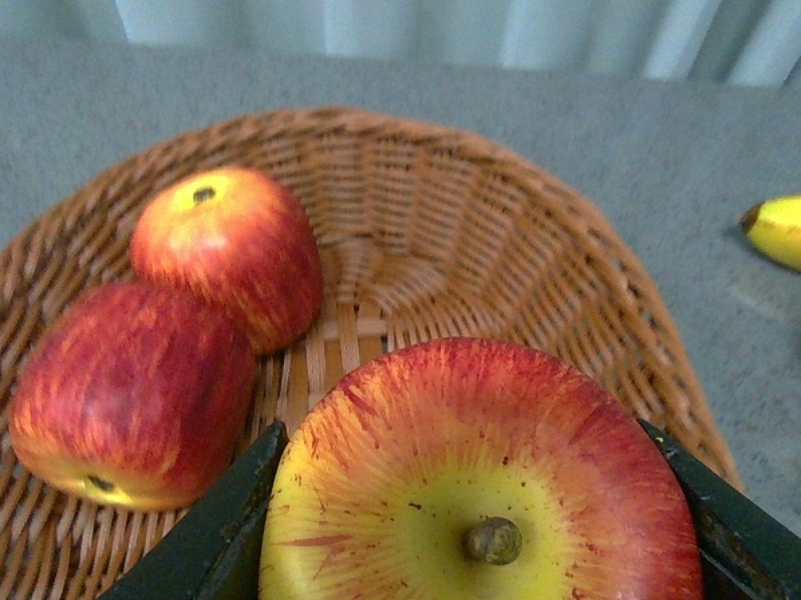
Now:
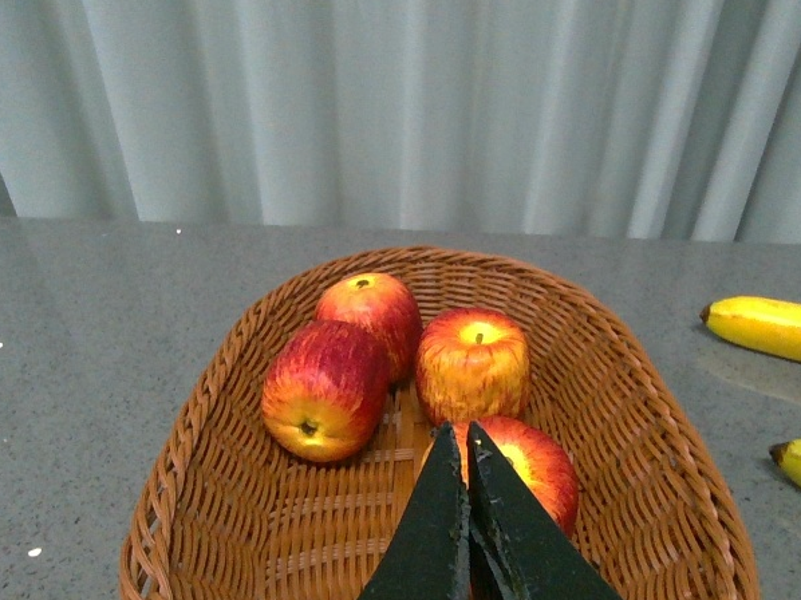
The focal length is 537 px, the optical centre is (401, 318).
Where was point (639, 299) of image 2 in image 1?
[654, 182]
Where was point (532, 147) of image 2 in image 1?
out of view
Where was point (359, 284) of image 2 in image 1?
[198, 197]
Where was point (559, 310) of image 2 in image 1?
[543, 233]
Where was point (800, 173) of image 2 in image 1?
out of view
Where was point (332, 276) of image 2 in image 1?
[181, 164]
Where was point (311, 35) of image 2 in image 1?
out of view
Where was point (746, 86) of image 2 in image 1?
out of view
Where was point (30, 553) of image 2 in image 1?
out of view
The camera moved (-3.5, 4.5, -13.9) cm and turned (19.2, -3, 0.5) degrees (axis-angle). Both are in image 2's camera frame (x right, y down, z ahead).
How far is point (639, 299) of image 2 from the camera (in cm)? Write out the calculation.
In image 1: (654, 182)
Lens distortion: small
With the camera's turn undone = (654, 182) rotated by (-19.2, 3, -0.5) degrees = (681, 361)
Parallax in y = 361 - 299 = 62 px
Pixels from centre = 361 - 318 = 43 px
Depth = (focal length · move down - pixels from centre · move ahead) / parallax = (537 · 4.5 - 43 · (-13.9)) / 62 = (2416.5 - (-597.7)) / 62 = 3014.2 / 62 = 48.6 cm
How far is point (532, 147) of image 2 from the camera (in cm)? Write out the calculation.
In image 1: out of view, so can't triangulate
Depth by eye ≈ 57.3 cm
